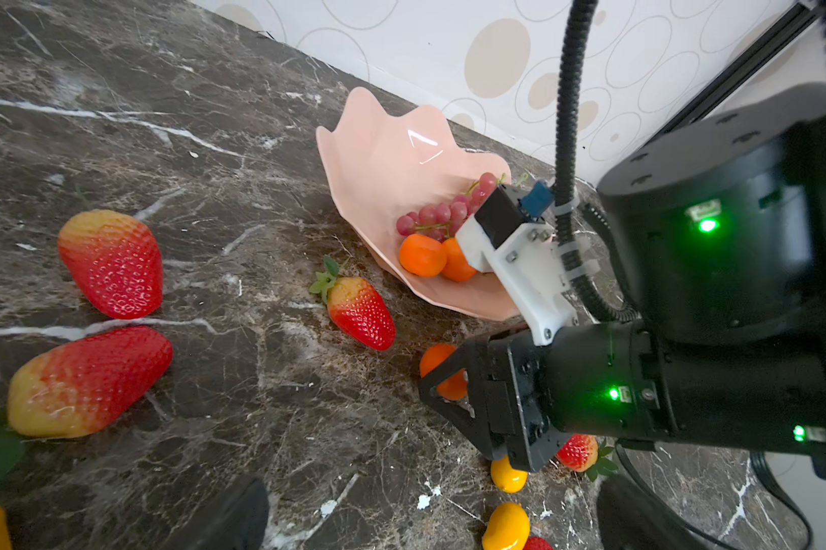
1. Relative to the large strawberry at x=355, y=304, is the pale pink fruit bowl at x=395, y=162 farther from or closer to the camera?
farther
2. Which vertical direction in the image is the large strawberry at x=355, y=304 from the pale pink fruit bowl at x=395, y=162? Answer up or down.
down
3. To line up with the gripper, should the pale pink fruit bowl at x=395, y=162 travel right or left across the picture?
right
